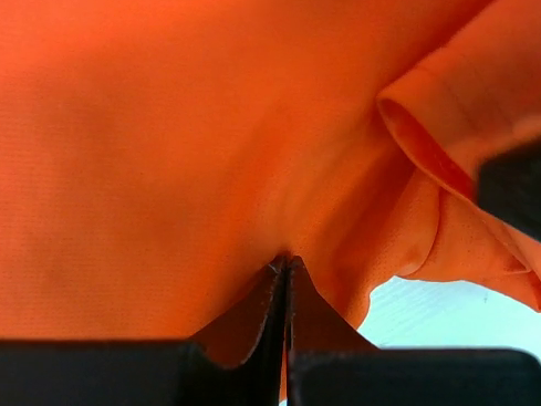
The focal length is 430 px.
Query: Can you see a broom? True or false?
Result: False.
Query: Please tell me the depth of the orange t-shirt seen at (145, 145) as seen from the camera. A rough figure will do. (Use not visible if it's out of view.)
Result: Maybe 13 cm.
